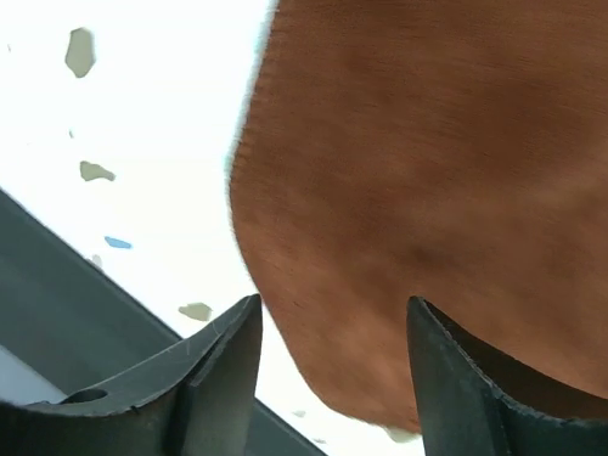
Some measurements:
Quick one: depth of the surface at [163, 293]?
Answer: Roughly 22.4 centimetres from the viewpoint.
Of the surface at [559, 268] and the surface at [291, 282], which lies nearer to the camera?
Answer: That would be the surface at [559, 268].
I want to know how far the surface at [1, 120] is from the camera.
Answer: I'd say 20.6 centimetres.
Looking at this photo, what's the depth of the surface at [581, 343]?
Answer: The surface at [581, 343] sits about 15.6 centimetres away.
